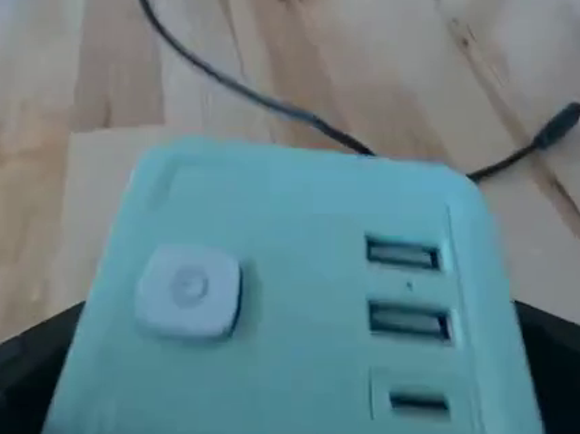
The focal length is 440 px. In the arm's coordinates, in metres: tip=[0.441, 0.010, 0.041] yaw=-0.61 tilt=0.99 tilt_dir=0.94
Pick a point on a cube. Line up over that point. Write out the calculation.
Cube: at (287, 342)
Spot straight below the gripper: (291, 299)
Gap right in the image ≈ -0.006 m
Gap up in the image ≈ -0.026 m
Image right, in the arm's axes = (cos(yaw), sin(yaw)) = (cos(-0.61), sin(-0.61)) = (0.820, -0.573)
Image up, in the arm's axes = (-sin(yaw), cos(yaw)) = (0.573, 0.820)
Move = gap right · image right + gap up · image up = -0.006 · (0.820, -0.573) + (-0.026) · (0.573, 0.820) = (-0.020, -0.018) m
Target = tip + move = (0.441, 0.010) + (-0.020, -0.018) = (0.421, -0.008) m
Length of the move = √((-0.020)² + (-0.018)²) = 0.027 m
Already lined up (within 0.02 m)? 0.027 ≥ 0.02, so no
